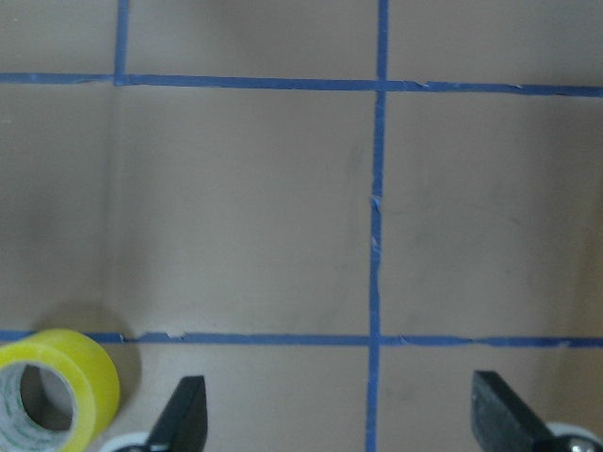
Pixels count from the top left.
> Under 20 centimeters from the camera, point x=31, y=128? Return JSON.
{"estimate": false}
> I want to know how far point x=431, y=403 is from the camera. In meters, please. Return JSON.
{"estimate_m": 0.401}
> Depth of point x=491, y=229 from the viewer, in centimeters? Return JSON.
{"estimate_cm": 40.4}
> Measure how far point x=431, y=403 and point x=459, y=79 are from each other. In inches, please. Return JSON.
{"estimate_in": 11.9}
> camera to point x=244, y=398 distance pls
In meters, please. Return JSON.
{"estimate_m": 0.398}
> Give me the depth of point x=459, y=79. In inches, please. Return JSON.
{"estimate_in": 15.9}
